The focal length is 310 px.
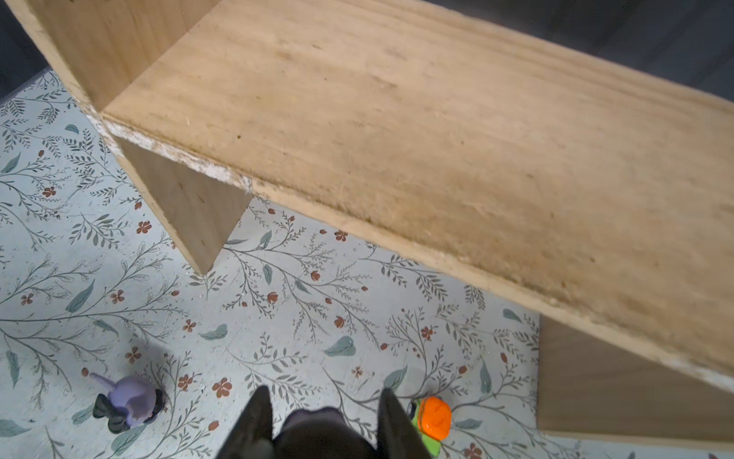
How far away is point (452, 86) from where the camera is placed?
20.0 centimetres

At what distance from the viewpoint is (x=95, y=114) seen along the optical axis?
0.455 feet

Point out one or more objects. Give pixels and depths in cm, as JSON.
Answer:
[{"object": "figurine", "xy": [321, 445], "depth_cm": 7.0}, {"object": "orange-and-green car", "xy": [434, 420], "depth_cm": 27.5}]

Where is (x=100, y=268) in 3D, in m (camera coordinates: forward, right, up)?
(0.297, -0.292, -0.040)

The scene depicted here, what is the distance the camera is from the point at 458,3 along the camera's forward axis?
409mm

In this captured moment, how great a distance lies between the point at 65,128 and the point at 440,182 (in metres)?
0.504

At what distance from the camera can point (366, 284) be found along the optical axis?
1.171 feet

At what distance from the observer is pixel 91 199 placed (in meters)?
0.329

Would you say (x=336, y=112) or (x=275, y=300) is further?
(x=275, y=300)

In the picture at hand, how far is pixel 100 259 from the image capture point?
30.1cm

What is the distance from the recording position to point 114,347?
0.268 meters

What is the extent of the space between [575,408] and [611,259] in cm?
20.4

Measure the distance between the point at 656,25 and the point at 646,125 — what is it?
261 mm

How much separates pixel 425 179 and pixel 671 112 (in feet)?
0.612

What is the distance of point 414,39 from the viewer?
0.712ft

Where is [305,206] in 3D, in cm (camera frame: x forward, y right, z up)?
(14.3, -3.0, 1.0)

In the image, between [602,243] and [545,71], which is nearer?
[602,243]

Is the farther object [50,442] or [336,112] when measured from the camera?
[50,442]
